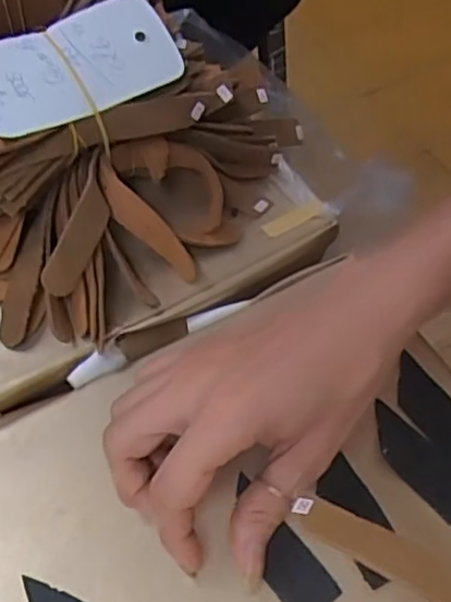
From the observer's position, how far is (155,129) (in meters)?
0.350

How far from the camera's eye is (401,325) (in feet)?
0.914

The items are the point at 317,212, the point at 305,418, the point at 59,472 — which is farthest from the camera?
the point at 317,212

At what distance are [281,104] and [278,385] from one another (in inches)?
17.19

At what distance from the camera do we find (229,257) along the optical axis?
36.5 centimetres

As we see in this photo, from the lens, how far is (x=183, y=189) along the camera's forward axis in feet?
1.265

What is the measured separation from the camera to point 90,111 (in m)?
0.335

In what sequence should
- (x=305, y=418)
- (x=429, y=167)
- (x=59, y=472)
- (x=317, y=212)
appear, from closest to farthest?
(x=305, y=418)
(x=59, y=472)
(x=317, y=212)
(x=429, y=167)

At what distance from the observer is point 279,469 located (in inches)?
10.78

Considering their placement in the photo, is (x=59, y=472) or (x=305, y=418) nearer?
(x=305, y=418)

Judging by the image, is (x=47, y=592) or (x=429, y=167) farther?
(x=429, y=167)

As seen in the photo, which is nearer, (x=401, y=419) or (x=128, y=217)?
(x=401, y=419)

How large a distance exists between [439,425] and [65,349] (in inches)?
7.28

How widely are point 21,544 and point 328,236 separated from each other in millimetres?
228

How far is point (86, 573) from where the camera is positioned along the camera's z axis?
0.272 meters

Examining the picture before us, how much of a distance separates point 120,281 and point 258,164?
0.110 metres

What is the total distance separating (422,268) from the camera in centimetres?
29.4

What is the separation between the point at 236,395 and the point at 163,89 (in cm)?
17.3

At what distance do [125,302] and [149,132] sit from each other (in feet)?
0.285

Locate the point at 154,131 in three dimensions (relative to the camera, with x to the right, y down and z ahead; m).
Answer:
(-0.036, -0.085, 0.351)

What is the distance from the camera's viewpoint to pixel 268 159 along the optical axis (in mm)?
388

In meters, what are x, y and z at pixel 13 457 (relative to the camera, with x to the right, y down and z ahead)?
(-0.098, 0.073, 0.303)

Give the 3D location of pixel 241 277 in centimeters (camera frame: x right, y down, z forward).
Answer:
(0.8, -1.2, 35.9)
